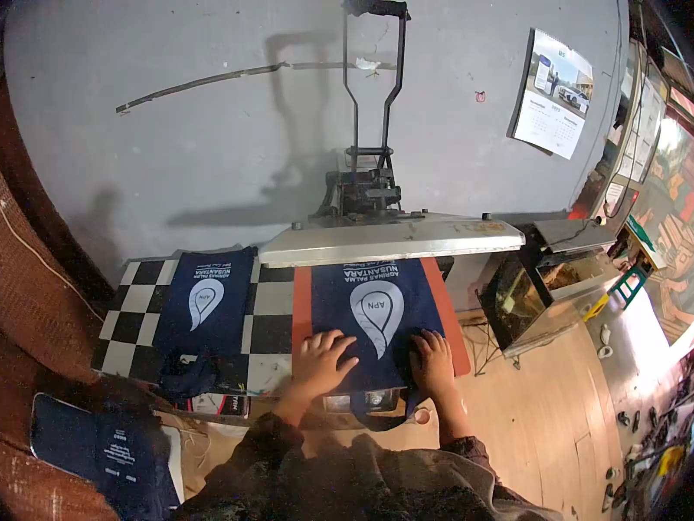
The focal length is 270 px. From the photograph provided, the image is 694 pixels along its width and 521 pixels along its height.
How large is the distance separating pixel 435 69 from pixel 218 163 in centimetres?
71.5

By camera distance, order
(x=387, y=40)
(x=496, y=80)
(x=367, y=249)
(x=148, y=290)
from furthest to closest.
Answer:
(x=148, y=290), (x=496, y=80), (x=387, y=40), (x=367, y=249)

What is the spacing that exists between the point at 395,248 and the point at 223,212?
731mm

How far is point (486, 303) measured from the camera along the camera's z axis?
1.145 m

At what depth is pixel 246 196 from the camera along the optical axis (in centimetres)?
82.0

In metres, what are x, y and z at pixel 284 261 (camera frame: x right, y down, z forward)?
(-0.076, 0.001, 0.320)

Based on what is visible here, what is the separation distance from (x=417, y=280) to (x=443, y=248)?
0.350 metres

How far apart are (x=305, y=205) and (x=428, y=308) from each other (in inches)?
20.04

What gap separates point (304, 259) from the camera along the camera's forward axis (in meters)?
0.320

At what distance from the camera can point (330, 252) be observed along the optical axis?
12.70 inches

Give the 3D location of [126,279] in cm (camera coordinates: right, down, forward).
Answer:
(-88.0, 7.8, 79.6)

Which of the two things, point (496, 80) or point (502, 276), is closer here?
point (496, 80)

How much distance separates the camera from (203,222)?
2.801ft

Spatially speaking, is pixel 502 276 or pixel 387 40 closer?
pixel 387 40

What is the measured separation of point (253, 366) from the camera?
2.143 ft

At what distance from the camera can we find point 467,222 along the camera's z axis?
349 millimetres

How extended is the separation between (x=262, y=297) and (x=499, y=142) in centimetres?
95.7

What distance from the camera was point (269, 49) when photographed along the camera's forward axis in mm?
509

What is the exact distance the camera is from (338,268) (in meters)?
0.693

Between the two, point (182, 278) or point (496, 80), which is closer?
point (496, 80)

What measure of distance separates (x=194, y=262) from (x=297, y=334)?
566 mm

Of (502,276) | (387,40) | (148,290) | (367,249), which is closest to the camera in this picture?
(367,249)

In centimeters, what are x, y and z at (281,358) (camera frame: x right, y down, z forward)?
(-17.6, 26.9, 67.5)
